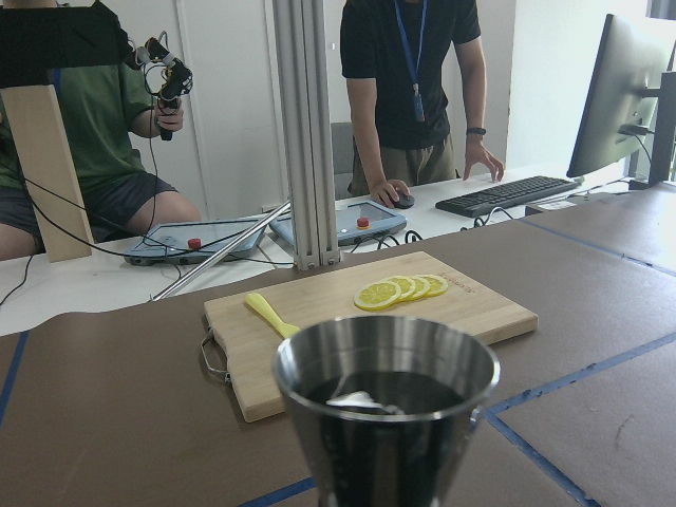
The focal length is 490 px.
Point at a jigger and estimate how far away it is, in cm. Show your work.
Position in the image: (372, 458)
Endpoints: (287, 411), (480, 411)
Size in the image = 480 - 287 = 193 px
Physical size ≈ 8.1 cm
Distance from the camera = focal length × physical size / size in the image = 490 × 8.1 / 193 = 20.6 cm
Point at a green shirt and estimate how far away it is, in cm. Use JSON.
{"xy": [101, 99], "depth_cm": 147.1}
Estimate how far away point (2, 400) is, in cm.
48.6
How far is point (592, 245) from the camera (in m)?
0.762
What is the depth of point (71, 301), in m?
0.939
